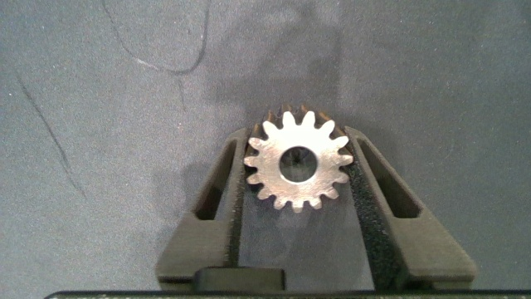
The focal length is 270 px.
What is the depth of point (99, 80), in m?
0.120
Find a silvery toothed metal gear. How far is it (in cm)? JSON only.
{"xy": [301, 137], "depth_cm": 9.9}
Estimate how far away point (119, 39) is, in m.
0.115
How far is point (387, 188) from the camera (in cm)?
9.1
